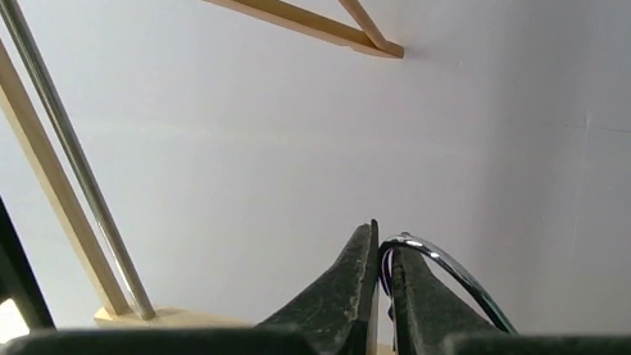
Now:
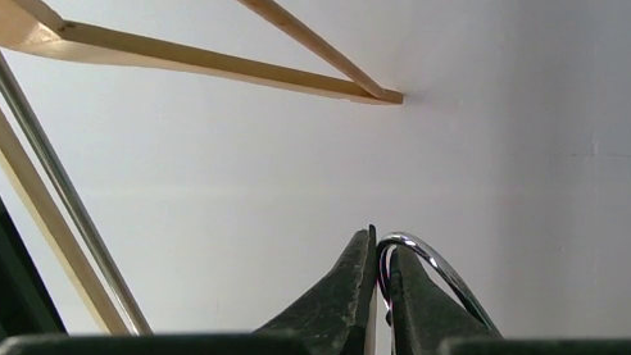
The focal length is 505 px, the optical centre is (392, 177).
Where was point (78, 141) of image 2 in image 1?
[58, 71]
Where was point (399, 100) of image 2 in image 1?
[400, 54]
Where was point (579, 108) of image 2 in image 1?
[578, 77]
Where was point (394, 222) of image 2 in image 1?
[382, 178]
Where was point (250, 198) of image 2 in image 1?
[237, 143]
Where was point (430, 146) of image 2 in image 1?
[426, 104]
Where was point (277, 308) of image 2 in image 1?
[254, 258]
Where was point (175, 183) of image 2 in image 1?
[159, 123]
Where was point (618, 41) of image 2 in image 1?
[625, 13]
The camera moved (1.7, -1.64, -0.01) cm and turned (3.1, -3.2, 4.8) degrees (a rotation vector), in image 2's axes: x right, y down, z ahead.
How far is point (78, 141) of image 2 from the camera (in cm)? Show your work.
Same point in image 1: (58, 71)
Lens distortion: small
With the camera's turn undone = (58, 71) rotated by (-3.1, 3.2, -4.8) degrees = (93, 128)
Disparity in x = 93 - 78 = 15 px
Pixels from centre = 93 - 392 = -299 px
Depth = (focal length * move right - pixels from centre * move ahead) / disparity = (505 * 1.7 - (-299) * (-0.01)) / 15 = (858.5 - 2.99) / 15 = 855.51 / 15 = 57.0 cm
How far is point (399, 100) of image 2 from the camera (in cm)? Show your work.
Same point in image 1: (400, 54)
Lens distortion: small
With the camera's turn undone = (400, 54) rotated by (-3.1, 3.2, -4.8) degrees = (419, 81)
Disparity in x = 419 - 399 = 20 px
Pixels from centre = 419 - 392 = 27 px
Depth = (focal length * move right - pixels from centre * move ahead) / disparity = (505 * 1.7 - 27 * (-0.01)) / 20 = (858.5 - (-0.27)) / 20 = 858.77 / 20 = 42.9 cm
